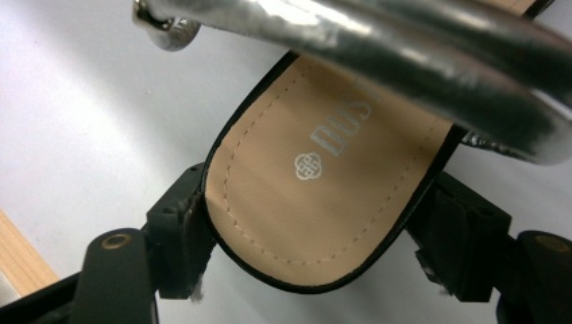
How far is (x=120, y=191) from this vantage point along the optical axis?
0.442ft

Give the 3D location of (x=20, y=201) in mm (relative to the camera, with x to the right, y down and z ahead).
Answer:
(-126, 19, 139)

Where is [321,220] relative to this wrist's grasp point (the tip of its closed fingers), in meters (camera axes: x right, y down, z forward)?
(0.000, 0.008, -0.038)

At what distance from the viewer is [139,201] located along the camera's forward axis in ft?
0.44

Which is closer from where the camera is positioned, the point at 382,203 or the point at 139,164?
the point at 382,203

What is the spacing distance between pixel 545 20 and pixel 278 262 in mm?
147

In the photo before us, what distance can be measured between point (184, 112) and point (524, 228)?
0.498 feet

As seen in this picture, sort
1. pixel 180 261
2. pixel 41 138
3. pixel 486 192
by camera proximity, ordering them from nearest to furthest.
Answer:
pixel 180 261 → pixel 486 192 → pixel 41 138

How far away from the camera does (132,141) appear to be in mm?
137

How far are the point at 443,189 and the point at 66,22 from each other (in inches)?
7.40

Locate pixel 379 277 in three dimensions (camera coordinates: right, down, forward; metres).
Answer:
(0.039, 0.048, 0.120)

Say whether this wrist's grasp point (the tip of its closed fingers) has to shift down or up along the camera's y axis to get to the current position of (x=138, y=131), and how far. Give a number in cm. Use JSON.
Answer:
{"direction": "up", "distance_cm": 2.1}

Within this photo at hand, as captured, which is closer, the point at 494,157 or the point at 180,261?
the point at 180,261

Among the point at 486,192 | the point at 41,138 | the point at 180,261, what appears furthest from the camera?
the point at 41,138

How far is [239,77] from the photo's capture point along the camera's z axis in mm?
135

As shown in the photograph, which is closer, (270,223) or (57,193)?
(270,223)

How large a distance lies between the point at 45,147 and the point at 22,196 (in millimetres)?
25

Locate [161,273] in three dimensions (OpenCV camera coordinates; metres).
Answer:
(-0.029, 0.026, 0.069)

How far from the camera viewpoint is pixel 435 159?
7.5 centimetres

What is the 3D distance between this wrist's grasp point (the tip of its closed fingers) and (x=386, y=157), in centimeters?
4.1

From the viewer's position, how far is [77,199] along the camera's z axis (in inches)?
5.37

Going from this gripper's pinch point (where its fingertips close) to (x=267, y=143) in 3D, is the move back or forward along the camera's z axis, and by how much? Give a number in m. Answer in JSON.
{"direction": "back", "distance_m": 0.034}

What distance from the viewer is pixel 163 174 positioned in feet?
0.44

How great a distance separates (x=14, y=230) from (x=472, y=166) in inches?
8.18

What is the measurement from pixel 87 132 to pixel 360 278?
143 mm

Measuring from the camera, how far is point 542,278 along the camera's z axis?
5.4cm

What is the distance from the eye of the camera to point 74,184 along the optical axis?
138 mm
